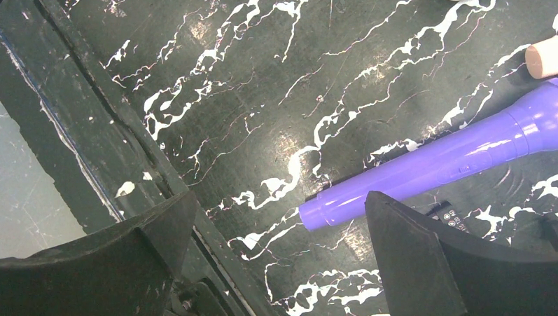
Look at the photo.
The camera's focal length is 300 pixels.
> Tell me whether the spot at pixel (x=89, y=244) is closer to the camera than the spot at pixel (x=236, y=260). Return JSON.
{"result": true}
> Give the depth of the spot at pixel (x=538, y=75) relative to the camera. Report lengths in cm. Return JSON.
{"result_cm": 21.0}
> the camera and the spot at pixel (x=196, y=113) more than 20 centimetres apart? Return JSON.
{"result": true}
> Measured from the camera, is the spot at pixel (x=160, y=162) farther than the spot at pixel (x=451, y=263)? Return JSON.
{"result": true}
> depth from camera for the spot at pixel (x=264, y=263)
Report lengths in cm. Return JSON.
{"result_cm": 30.2}
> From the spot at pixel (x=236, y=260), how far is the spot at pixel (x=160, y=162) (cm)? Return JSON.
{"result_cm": 13.2}
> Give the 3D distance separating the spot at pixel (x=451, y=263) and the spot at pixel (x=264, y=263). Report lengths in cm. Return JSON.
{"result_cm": 24.9}
